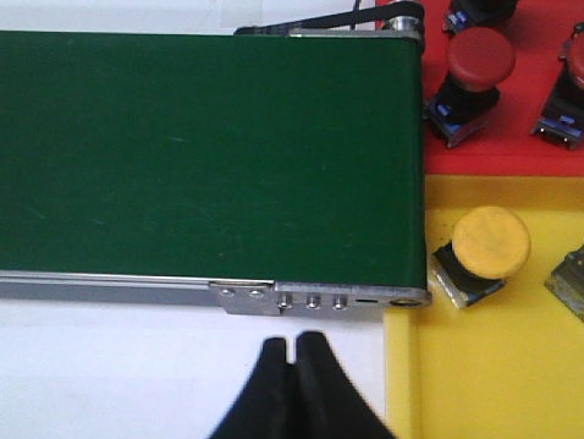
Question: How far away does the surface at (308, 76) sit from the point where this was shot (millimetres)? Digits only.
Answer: 345

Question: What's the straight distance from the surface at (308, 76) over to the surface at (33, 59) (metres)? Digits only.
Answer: 0.162

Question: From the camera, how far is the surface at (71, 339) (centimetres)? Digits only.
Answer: 37.0

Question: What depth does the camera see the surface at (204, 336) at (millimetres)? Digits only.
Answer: 368

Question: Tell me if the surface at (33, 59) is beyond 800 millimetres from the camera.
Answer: no

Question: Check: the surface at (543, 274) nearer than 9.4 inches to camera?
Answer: no

